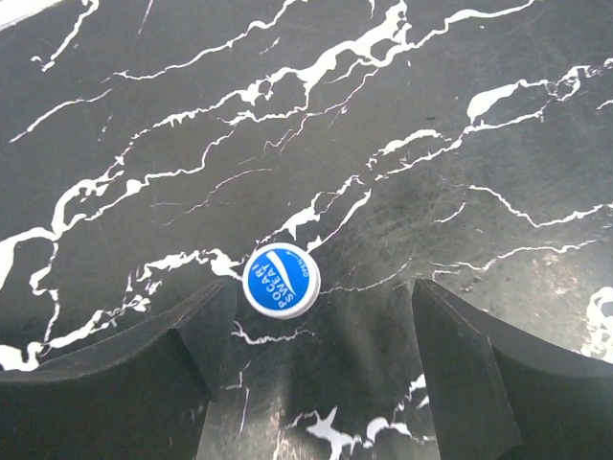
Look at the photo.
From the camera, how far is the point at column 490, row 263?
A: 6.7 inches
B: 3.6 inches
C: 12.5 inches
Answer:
A
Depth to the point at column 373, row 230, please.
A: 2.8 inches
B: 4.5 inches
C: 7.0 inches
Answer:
C
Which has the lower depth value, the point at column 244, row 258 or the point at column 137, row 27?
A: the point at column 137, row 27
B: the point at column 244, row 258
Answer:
B
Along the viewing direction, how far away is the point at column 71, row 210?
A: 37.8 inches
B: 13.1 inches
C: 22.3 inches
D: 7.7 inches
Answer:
D
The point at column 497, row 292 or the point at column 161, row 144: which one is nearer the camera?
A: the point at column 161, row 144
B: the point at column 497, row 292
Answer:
B
